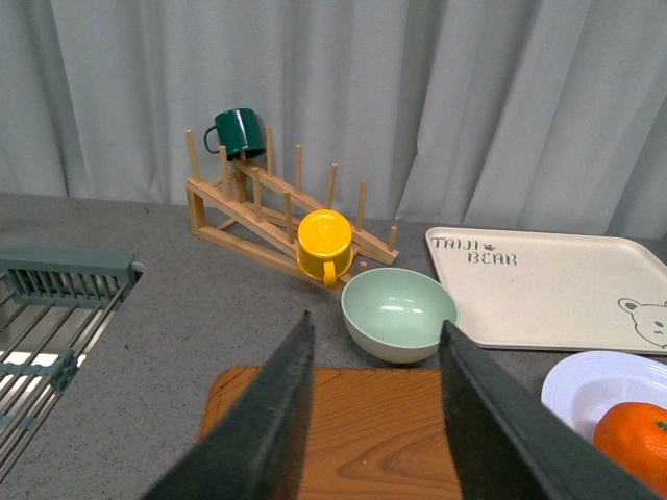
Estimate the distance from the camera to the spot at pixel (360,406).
about 41.8 cm
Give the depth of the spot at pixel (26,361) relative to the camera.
about 49.2 cm
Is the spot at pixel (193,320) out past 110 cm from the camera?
no
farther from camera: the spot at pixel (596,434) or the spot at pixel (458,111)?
the spot at pixel (458,111)
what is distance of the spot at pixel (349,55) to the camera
about 62.2 cm
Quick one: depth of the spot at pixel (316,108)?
about 66.8 cm
